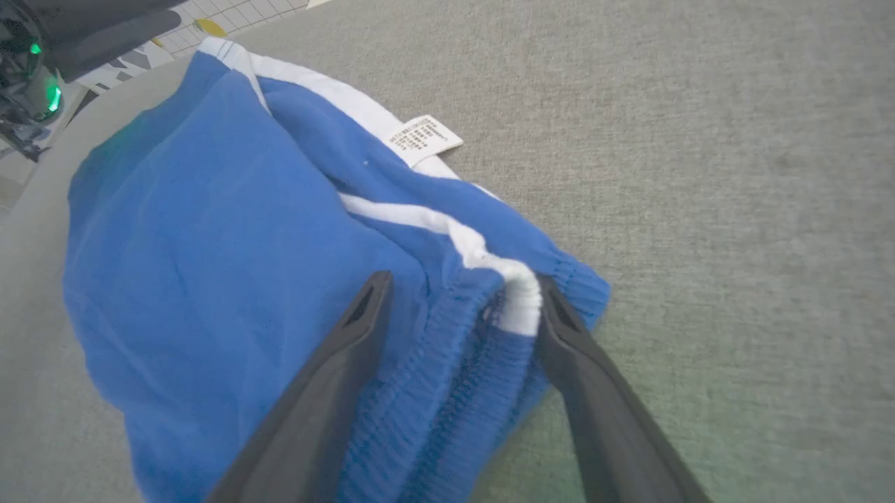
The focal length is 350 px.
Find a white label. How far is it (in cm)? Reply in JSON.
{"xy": [424, 136], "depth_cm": 14.6}
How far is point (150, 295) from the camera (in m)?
0.14
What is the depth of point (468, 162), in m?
0.14
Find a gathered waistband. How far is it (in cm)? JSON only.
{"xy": [447, 363], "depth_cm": 8.7}
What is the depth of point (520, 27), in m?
0.16
